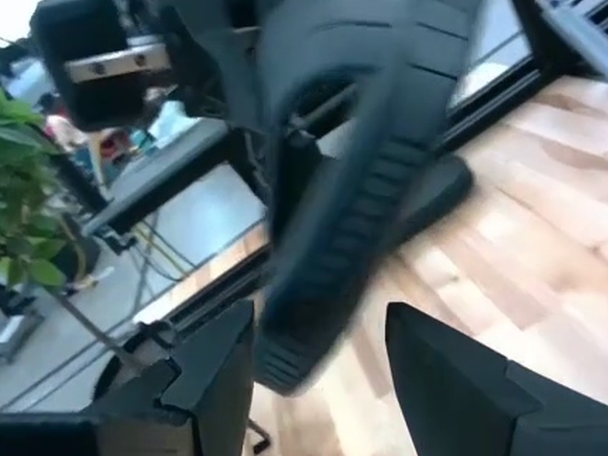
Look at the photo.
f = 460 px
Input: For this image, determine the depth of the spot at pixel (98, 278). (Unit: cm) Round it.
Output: Approx. 385 centimetres
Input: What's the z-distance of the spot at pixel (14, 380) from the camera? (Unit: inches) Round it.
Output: Approx. 131 inches
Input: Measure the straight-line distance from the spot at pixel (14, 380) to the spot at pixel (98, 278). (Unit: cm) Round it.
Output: Approx. 99 centimetres
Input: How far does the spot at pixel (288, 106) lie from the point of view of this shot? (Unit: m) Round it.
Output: Approx. 0.12 metres
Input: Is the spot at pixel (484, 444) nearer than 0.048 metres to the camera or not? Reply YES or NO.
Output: NO
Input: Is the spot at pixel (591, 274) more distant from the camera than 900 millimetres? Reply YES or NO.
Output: NO
